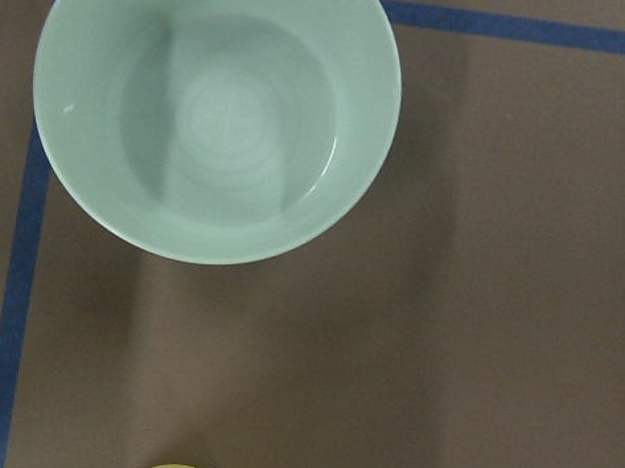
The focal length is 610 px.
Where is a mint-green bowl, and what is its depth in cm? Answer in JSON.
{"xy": [217, 74], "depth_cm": 24.3}
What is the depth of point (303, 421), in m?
0.24
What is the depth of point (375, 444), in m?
0.24
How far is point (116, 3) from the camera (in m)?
0.22
